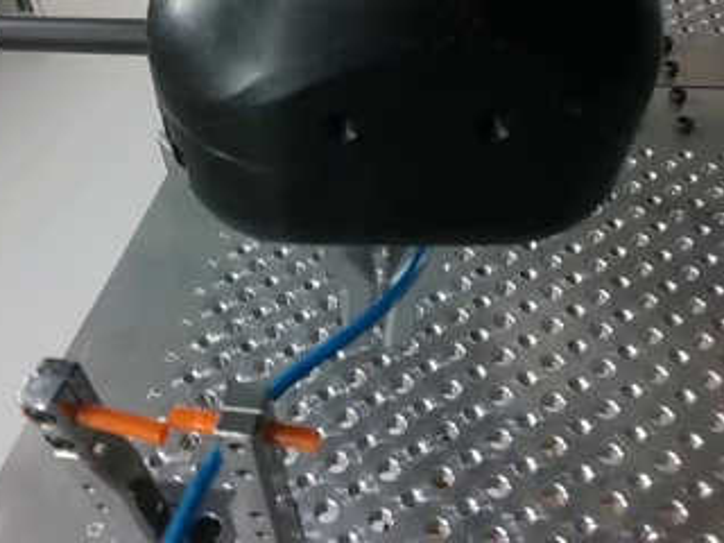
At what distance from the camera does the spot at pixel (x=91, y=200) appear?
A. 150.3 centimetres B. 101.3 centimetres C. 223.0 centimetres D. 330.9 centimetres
A. 150.3 centimetres
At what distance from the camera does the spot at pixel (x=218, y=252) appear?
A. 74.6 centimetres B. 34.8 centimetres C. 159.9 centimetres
B. 34.8 centimetres
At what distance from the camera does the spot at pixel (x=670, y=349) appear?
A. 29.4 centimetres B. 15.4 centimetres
A. 29.4 centimetres
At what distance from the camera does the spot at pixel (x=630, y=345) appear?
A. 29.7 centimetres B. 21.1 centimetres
A. 29.7 centimetres
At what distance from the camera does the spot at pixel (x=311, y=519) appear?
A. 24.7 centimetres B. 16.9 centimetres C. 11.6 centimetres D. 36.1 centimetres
A. 24.7 centimetres
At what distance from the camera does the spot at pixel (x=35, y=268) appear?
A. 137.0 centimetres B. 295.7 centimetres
A. 137.0 centimetres
